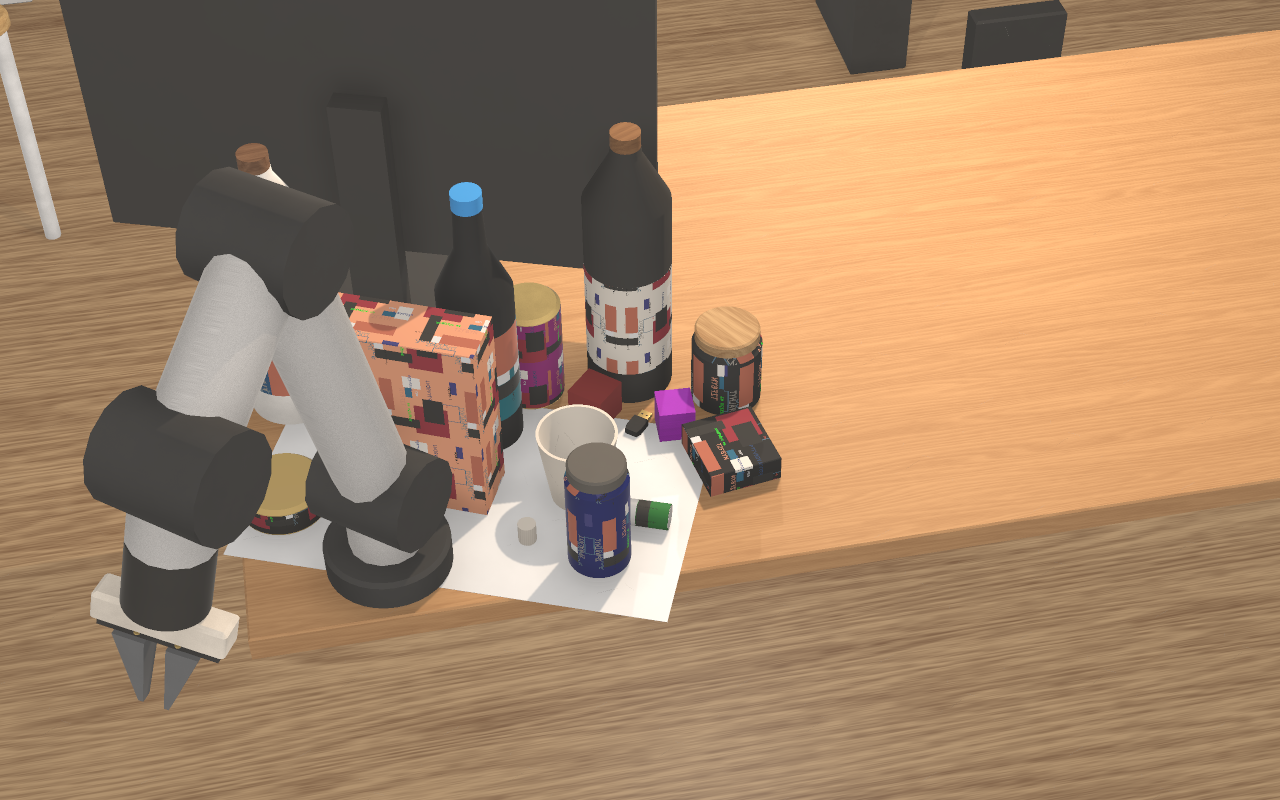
How far into the scene is the cube @ (597, 392), counting from the camera?
~2.01 metres

how far away is the cube @ (597, 392) from the spot at pixel (625, 481)
~0.21 metres

What's the distance to the bottle @ (628, 268) from the camera position?
~1.94 metres

Which sits in front relative to the camera, the spot at pixel (31, 362) or the monitor @ (372, 113)?
the monitor @ (372, 113)

